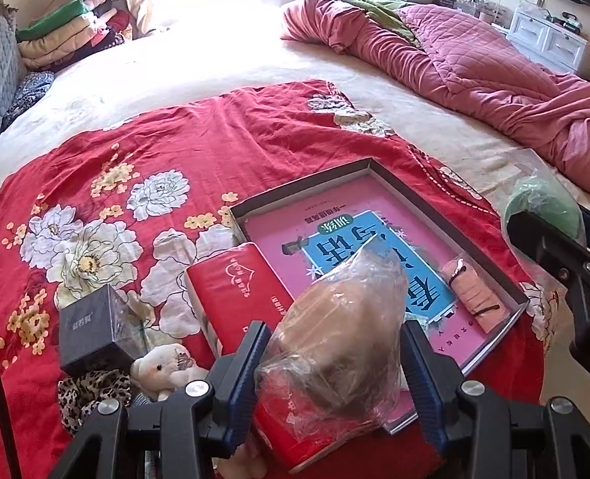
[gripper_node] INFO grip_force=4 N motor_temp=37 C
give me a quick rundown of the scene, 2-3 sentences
A bed with a pale sheet has a red flower-patterned cloth spread over it, with several items on top. There's a shallow dark-rimmed box with a pink inside, a red box-like item, a small dark box and a pale plush toy. Black gripper fingers are in the foreground around a brownish thing wrapped in clear plastic.
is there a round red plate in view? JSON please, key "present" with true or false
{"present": false}
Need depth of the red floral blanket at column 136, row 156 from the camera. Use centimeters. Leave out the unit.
52.5
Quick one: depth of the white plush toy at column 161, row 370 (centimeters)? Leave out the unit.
24.6
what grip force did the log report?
The log reported a grip force of 4 N.
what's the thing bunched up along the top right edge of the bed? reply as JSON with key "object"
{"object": "pink quilted blanket"}
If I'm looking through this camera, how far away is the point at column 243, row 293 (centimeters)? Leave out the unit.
24.0
